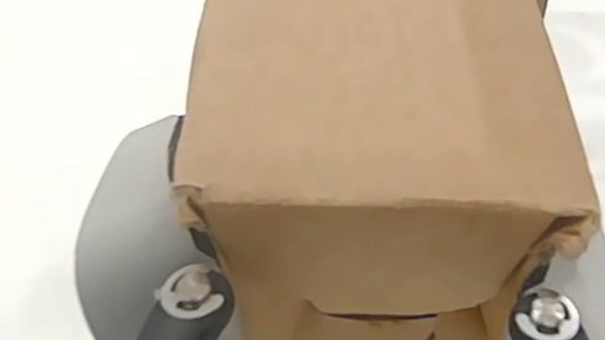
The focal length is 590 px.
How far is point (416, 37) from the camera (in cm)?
11.2
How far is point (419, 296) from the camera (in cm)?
10.8
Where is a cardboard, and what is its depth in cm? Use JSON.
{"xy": [378, 164], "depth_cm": 9.4}
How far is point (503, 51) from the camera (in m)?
0.11
